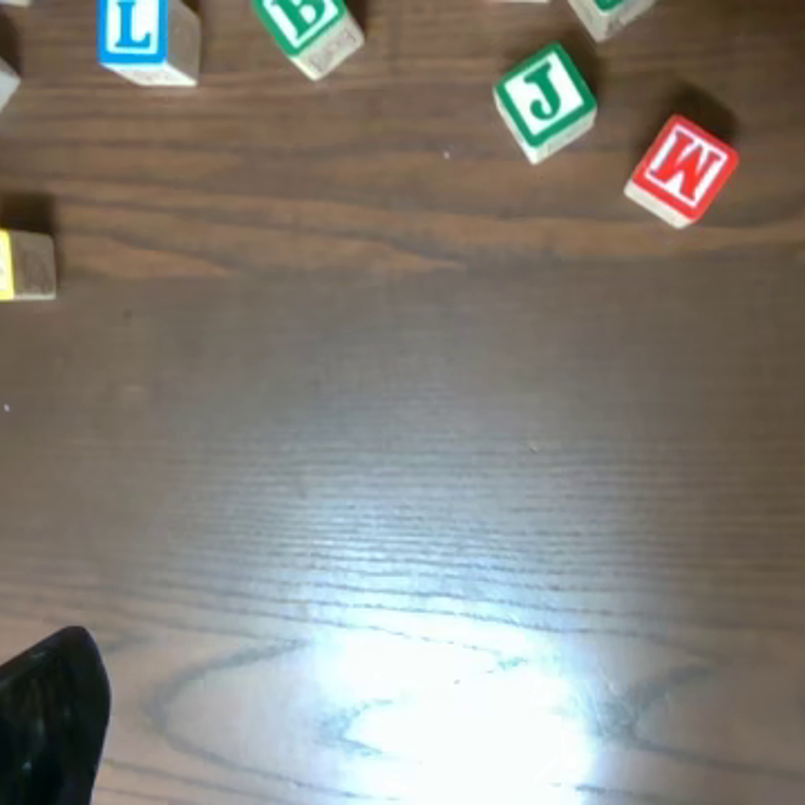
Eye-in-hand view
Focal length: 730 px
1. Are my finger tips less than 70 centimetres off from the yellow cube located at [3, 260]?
yes
